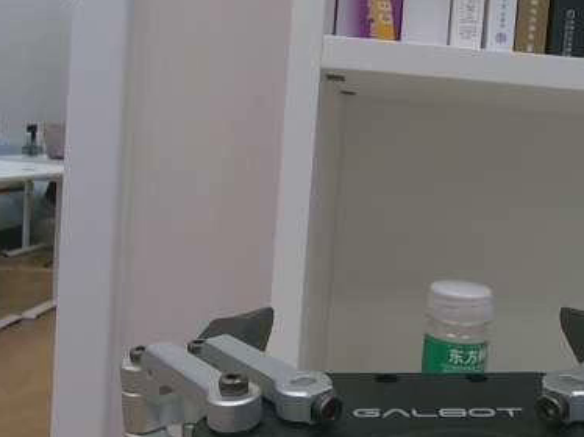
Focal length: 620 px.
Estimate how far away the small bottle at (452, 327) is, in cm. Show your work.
Physical span ~ 3.6 cm
Edge pixels: (426, 325), (487, 331)
Span in the image = sqrt((487 - 426)**2 + (331 - 325)**2) = 61 px
Depth = focal length * physical span / span in the image = 620 * 3.6 / 61 = 36.6 cm
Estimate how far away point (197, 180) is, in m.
0.592
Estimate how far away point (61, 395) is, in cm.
59.2
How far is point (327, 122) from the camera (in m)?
0.411
